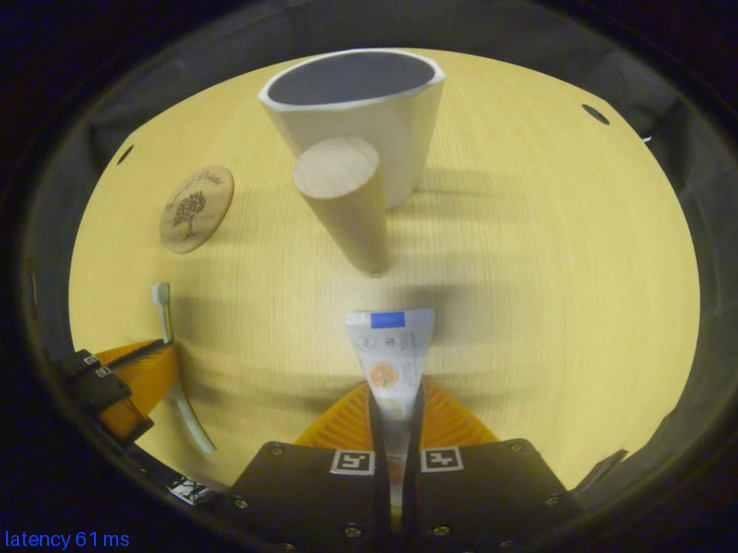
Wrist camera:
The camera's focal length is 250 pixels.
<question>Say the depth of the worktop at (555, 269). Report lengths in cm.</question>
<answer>14.2 centimetres.</answer>
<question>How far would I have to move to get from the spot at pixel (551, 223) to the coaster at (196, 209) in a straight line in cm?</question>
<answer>29.0 centimetres.</answer>
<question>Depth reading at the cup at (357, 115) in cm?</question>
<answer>7.2 centimetres.</answer>
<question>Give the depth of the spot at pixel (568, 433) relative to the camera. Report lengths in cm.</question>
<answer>11.4 centimetres.</answer>
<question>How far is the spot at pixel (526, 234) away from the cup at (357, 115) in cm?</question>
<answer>14.4 centimetres.</answer>
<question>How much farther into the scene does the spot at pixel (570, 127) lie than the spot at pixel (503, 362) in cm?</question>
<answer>3.0 centimetres.</answer>
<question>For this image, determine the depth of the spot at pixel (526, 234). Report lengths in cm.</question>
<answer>14.9 centimetres.</answer>
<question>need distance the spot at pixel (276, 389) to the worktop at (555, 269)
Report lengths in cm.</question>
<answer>22.0 centimetres.</answer>
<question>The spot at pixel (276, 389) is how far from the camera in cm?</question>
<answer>14.4 centimetres.</answer>
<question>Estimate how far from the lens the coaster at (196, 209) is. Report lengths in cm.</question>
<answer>16.7 centimetres.</answer>
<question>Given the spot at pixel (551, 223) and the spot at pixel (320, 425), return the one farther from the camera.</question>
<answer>The spot at pixel (551, 223).</answer>
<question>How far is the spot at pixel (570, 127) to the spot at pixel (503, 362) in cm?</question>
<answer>31.4 centimetres.</answer>
